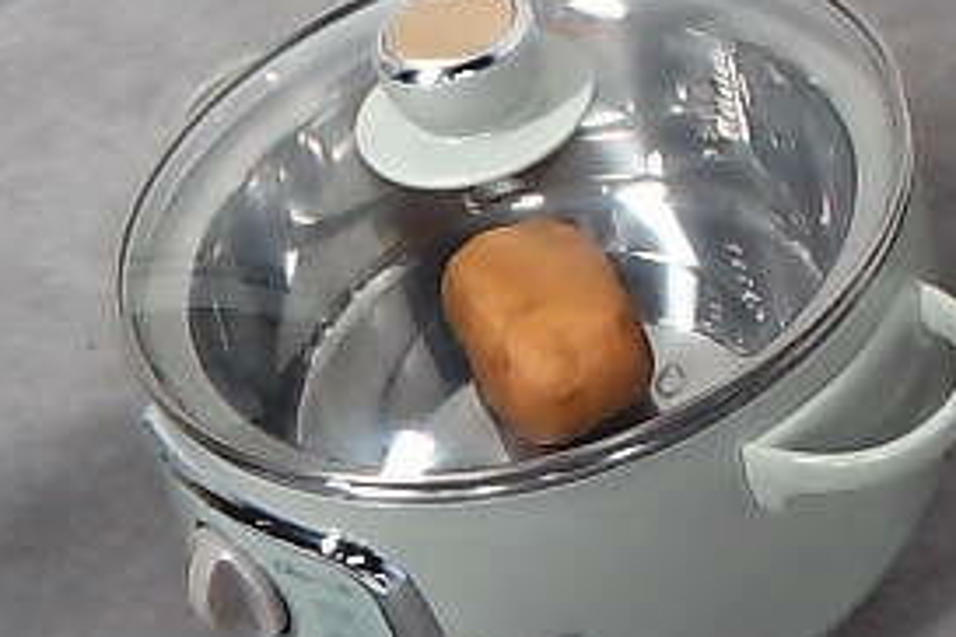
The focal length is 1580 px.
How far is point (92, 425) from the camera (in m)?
0.64
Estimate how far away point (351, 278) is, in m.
0.56
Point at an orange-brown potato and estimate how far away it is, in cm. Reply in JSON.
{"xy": [541, 313], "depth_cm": 48.0}
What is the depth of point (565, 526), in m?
0.39
